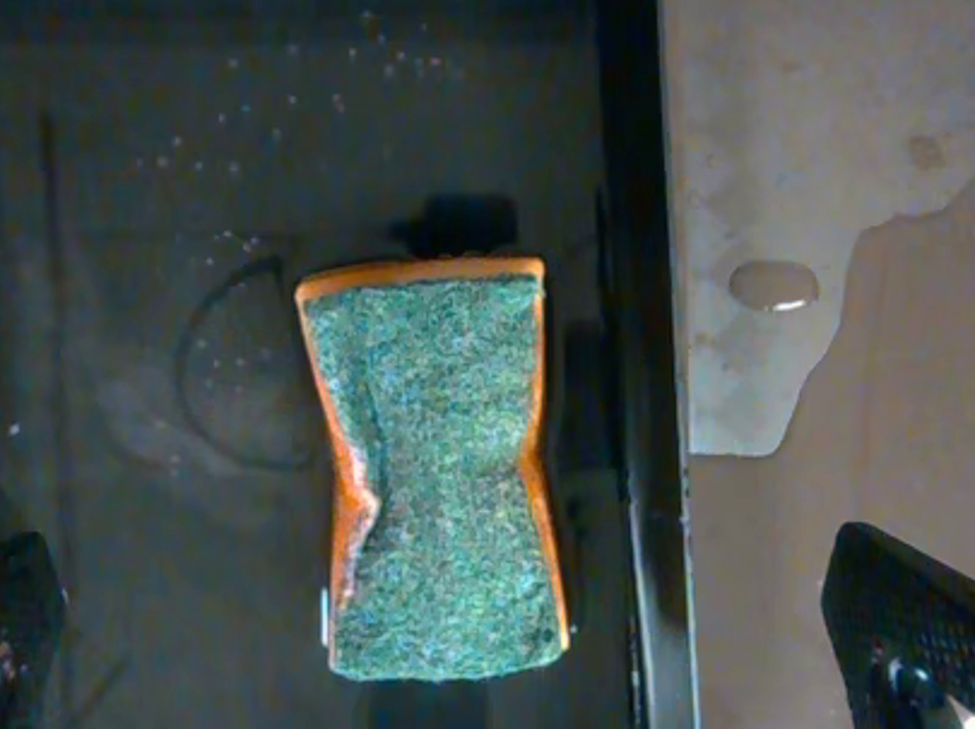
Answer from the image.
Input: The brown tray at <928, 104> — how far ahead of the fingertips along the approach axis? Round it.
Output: 12 cm.
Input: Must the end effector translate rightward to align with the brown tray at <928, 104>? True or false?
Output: True.
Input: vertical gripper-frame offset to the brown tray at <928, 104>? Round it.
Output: Up: 3 cm.
